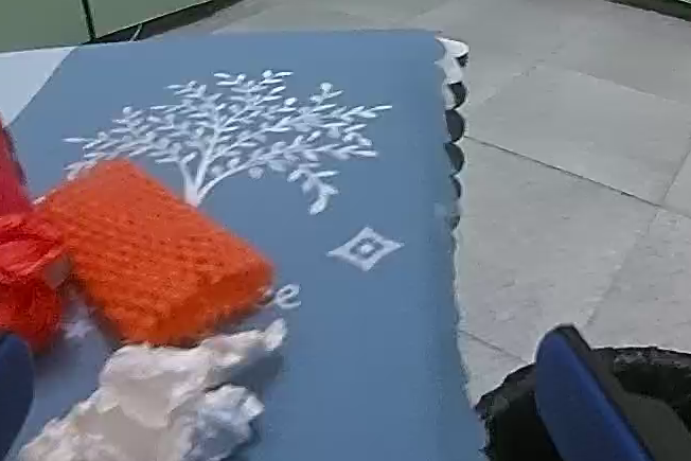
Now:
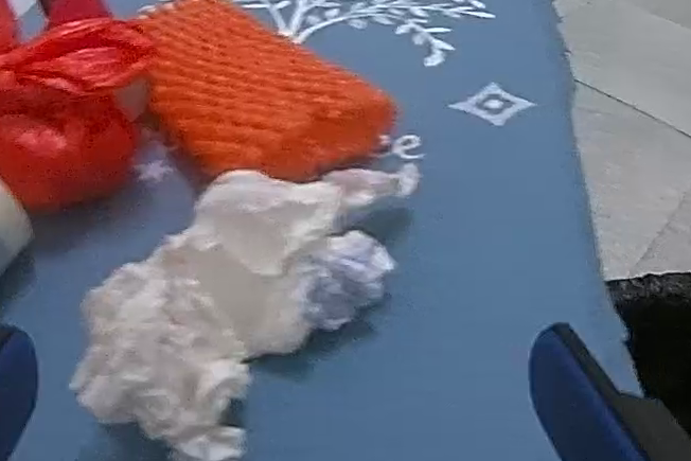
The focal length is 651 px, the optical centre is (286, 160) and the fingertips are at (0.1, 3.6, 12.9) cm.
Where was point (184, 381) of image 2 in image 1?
out of view
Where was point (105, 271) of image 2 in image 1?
[34, 429]
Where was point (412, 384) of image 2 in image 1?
out of view
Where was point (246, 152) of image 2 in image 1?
[143, 320]
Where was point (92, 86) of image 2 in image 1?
[15, 274]
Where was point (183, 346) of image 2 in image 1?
out of view
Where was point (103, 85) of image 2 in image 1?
[23, 273]
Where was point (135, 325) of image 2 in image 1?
out of view
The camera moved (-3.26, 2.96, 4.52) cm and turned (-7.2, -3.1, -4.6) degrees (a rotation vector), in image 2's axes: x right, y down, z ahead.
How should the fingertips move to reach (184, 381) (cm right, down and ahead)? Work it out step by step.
In image 1: out of view, so can't triangulate
Estimated depth ≈ 13.8 cm
Right of the camera ≈ -2.3 cm
Down from the camera ≈ 4.9 cm
Offset = (right, down, depth) − fingertips = (-2.3, 4.9, 13.8) − (0.1, 3.6, 12.9) = (-2.4, 1.3, 0.9) cm
Between the fingers? maybe
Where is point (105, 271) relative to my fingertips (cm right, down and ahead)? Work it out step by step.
In image 1: (34, 429)
Lens distortion: too large to triangulate
Estimated depth ≈ 19.9 cm
Right of the camera ≈ -5.7 cm
Down from the camera ≈ 3.6 cm
Offset = (right, down, depth) − fingertips = (-5.7, 3.6, 19.9) − (0.1, 3.6, 12.9) = (-5.8, 0.0, 7.0) cm
Between the fingers? no
